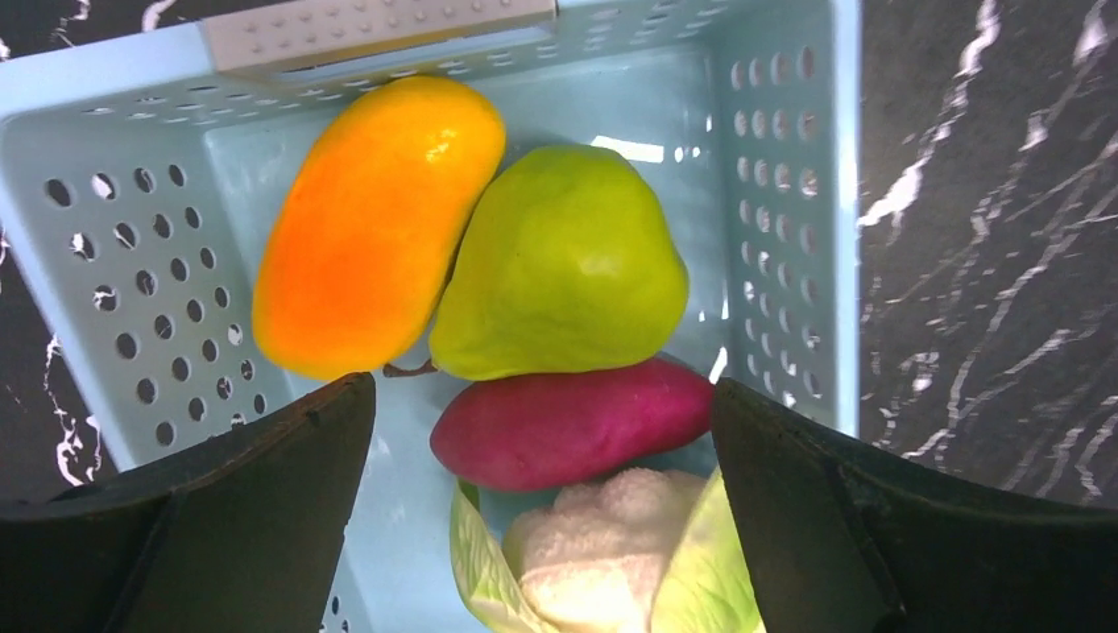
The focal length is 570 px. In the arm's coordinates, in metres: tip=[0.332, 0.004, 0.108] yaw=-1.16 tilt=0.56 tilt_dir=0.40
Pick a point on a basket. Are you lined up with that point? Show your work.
Basket: pixel (724, 152)
Spot straight below the gripper: (540, 353)
Offset right in the picture: about 0.067 m
Offset up in the picture: about 0.058 m
Picture right, in the arm's axes = (cos(yaw), sin(yaw)) = (cos(-1.16), sin(-1.16)) = (0.399, -0.917)
Picture up, in the arm's axes = (-sin(yaw), cos(yaw)) = (0.917, 0.399)
Move = offset right * picture right + offset up * picture up = 0.067 * (0.399, -0.917) + 0.058 * (0.917, 0.399) = (0.080, -0.038) m
New position = tip + move = (0.332, 0.004) + (0.080, -0.038) = (0.412, -0.034) m
Length of the move = sqrt(0.080^2 + (-0.038)^2) = 0.089 m
Lined up (within 0.02 m)? 0.089 >= 0.02, so no
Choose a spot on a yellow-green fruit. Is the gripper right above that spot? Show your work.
Yellow-green fruit: pixel (564, 297)
Spot straight below the gripper: (540, 353)
Offset right in the picture: about 0.007 m
Offset up in the picture: about 0.021 m
Picture right, in the arm's axes = (cos(yaw), sin(yaw)) = (cos(-1.16), sin(-1.16)) = (0.399, -0.917)
Picture up, in the arm's axes = (-sin(yaw), cos(yaw)) = (0.917, 0.399)
Move = offset right * picture right + offset up * picture up = 0.007 * (0.399, -0.917) + 0.021 * (0.917, 0.399) = (0.022, 0.002) m
New position = tip + move = (0.332, 0.004) + (0.022, 0.002) = (0.354, 0.006) m
Length of the move = sqrt(0.022^2 + 0.002^2) = 0.022 m
Lined up (within 0.02 m)? 0.022 >= 0.02, so no
